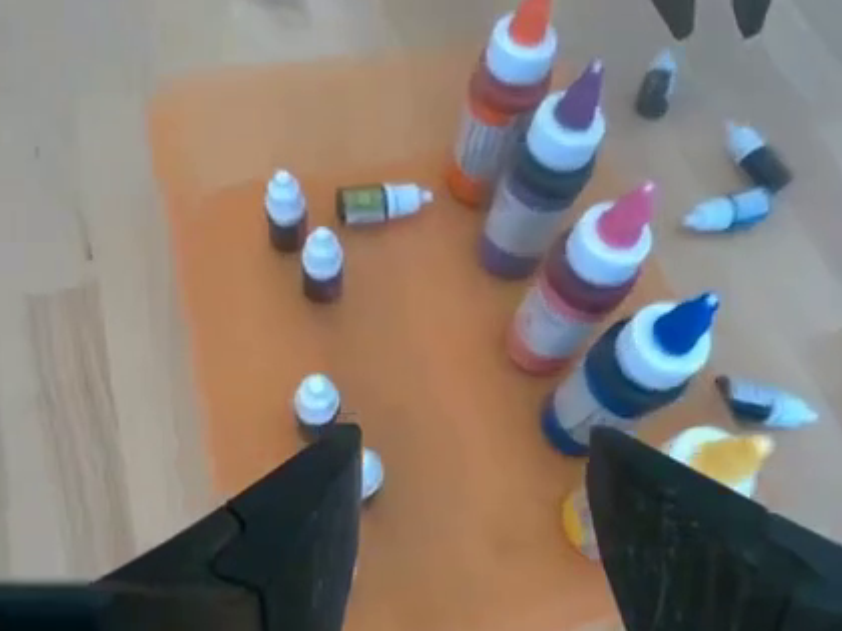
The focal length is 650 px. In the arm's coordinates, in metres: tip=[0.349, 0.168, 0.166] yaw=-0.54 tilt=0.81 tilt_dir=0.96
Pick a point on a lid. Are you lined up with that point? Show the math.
Lid: pixel (317, 399)
Where the gripper would land, going straight down: (406, 588)
Gap right in the picture ≈ -0.038 m
Gap up in the picture ≈ 0.063 m
Picture right, in the arm's axes = (cos(yaw), sin(yaw)) = (cos(-0.54), sin(-0.54)) = (0.858, -0.514)
Picture up, in the arm's axes = (-sin(yaw), cos(yaw)) = (0.514, 0.858)
Move = gap right * picture right + gap up * picture up = -0.038 * (0.858, -0.514) + 0.063 * (0.514, 0.858) = (0.000, 0.074) m
Goal = tip + move = (0.349, 0.168) + (0.000, 0.074) = (0.349, 0.242) m
Distance to move = sqrt(0.000^2 + 0.074^2) = 0.074 m
Lined up (within 0.02 m)? 0.074 >= 0.02, so no
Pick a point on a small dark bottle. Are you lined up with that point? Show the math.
Small dark bottle: pixel (321, 255)
Where the gripper would land, going straight down: (406, 588)
Gap right in the picture ≈ -0.040 m
Gap up in the picture ≈ 0.130 m
Picture right, in the arm's axes = (cos(yaw), sin(yaw)) = (cos(-0.54), sin(-0.54)) = (0.858, -0.514)
Picture up, in the arm's axes = (-sin(yaw), cos(yaw)) = (0.514, 0.858)
Move = gap right * picture right + gap up * picture up = -0.040 * (0.858, -0.514) + 0.130 * (0.514, 0.858) = (0.033, 0.132) m
Goal = tip + move = (0.349, 0.168) + (0.033, 0.132) = (0.382, 0.300) m
Distance to move = sqrt(0.033^2 + 0.132^2) = 0.136 m
Lined up (within 0.02 m)? 0.136 >= 0.02, so no
